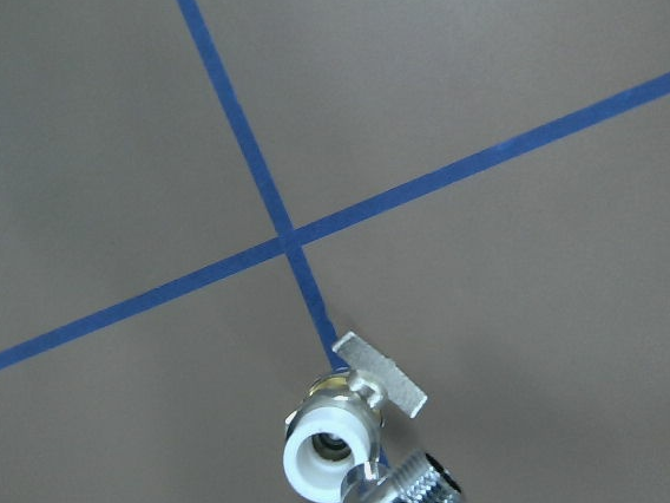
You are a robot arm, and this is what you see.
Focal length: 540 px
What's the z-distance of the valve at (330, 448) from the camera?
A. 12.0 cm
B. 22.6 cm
B.
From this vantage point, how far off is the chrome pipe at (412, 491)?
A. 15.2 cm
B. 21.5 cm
A.
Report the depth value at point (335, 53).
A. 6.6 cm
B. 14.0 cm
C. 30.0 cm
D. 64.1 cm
C.
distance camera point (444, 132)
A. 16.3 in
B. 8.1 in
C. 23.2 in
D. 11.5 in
D.
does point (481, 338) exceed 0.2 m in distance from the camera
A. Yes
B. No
A.
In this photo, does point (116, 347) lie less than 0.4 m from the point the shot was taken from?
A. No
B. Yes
B.
